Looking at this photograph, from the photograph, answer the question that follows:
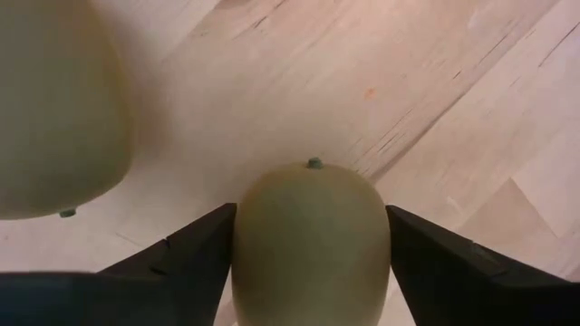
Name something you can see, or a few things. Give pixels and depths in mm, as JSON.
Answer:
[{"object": "green fruit", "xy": [308, 236], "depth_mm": 79}]

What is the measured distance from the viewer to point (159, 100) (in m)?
0.10

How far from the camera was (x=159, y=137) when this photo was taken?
0.353 feet

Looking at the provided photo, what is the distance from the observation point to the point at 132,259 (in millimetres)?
63

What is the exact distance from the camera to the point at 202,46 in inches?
4.10

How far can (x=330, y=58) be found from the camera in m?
0.11

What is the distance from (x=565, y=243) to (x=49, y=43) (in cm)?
22.0

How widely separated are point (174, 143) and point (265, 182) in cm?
4.1

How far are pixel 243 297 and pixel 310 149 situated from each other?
0.06 m

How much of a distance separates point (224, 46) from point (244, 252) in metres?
0.07

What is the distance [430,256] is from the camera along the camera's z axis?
3.02 inches

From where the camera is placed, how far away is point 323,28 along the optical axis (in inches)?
4.30

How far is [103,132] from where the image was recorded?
75 mm

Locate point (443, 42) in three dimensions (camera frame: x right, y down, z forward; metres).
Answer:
(0.063, -0.049, 0.117)

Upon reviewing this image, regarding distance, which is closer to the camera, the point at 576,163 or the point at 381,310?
the point at 381,310

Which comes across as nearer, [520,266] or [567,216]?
[520,266]

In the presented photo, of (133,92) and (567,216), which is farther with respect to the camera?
(567,216)

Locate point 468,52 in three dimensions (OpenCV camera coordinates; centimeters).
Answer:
(7.5, -4.6, 11.9)
